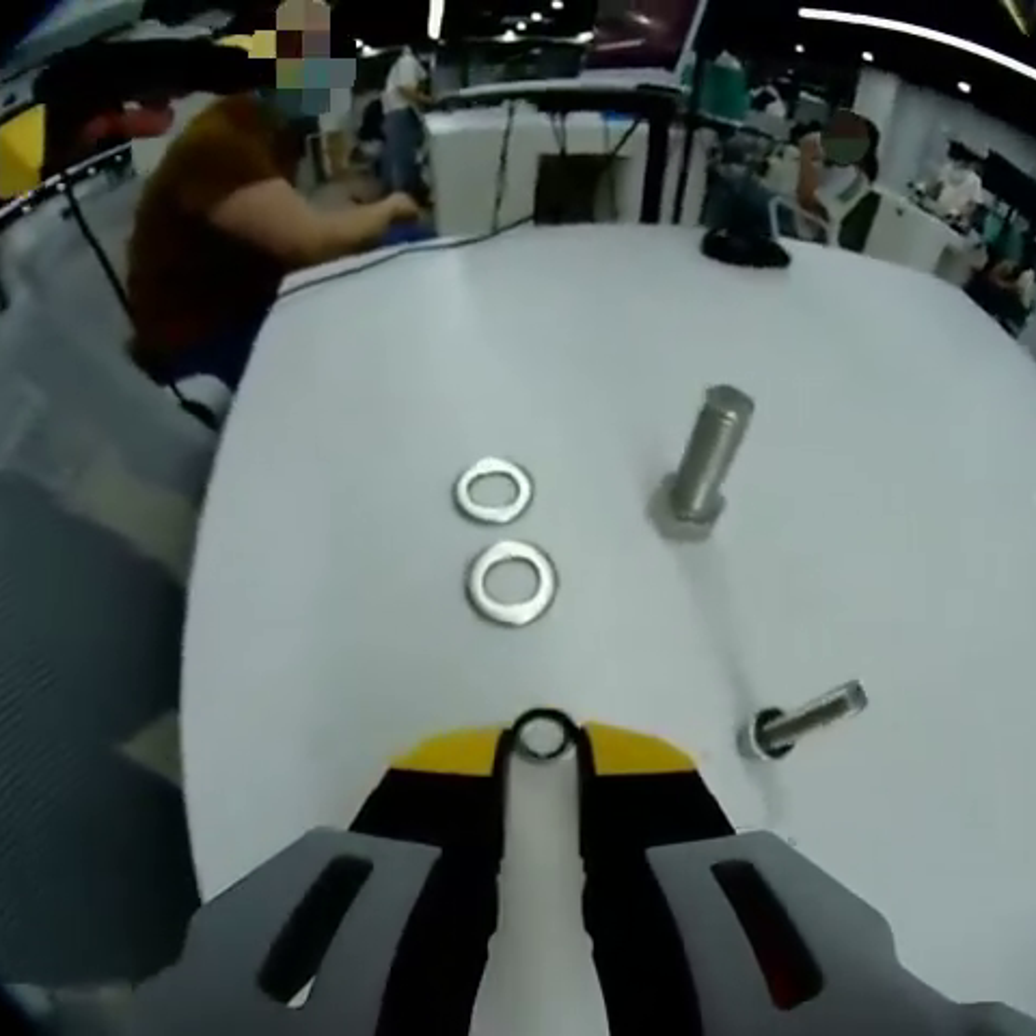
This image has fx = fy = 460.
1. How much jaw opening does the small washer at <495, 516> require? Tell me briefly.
The small washer at <495, 516> measures 3.3 cm across.
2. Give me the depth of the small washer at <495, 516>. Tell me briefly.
The small washer at <495, 516> is at a depth of 19.6 cm.
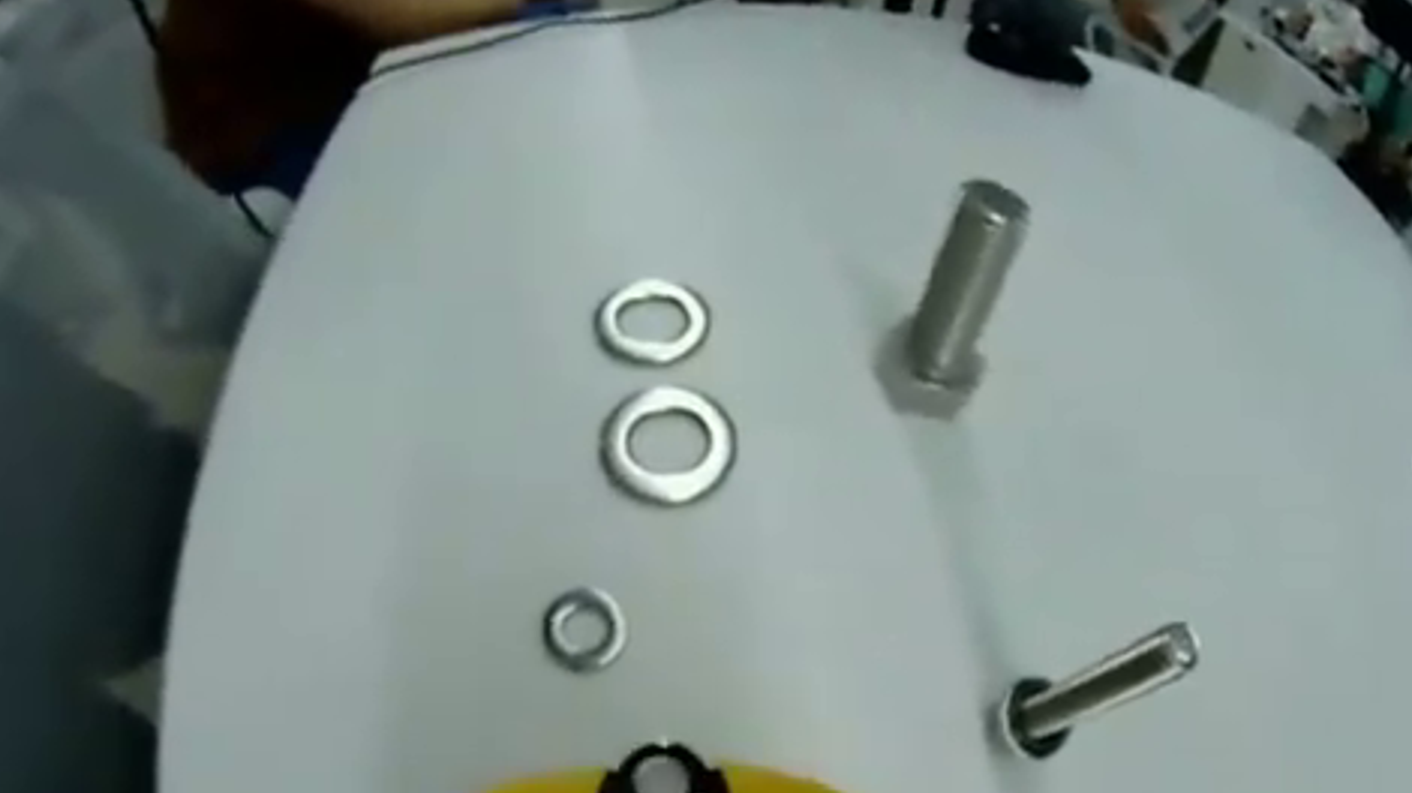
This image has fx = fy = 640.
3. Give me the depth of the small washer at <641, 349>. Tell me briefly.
The small washer at <641, 349> is at a depth of 18.7 cm.
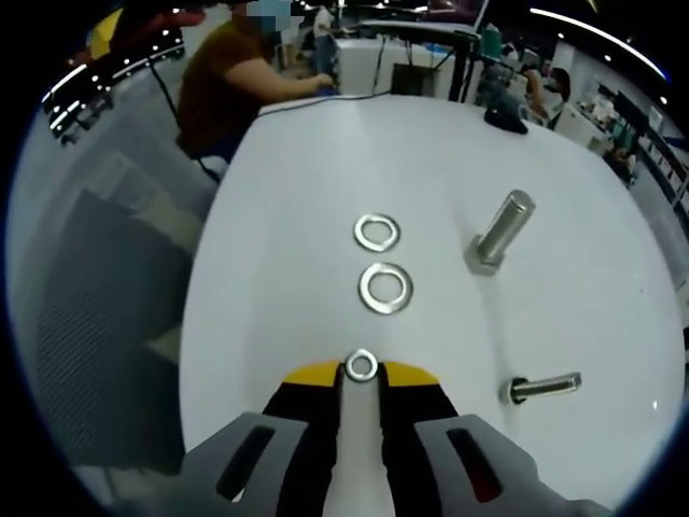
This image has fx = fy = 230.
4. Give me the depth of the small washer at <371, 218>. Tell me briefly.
The small washer at <371, 218> is at a depth of 18.1 cm.
